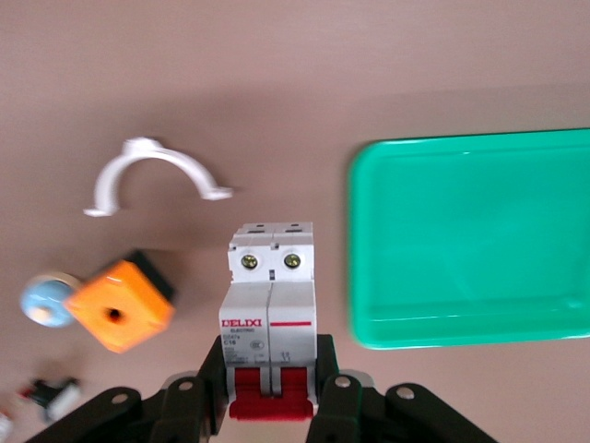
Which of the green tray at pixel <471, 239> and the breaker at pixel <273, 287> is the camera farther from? green tray
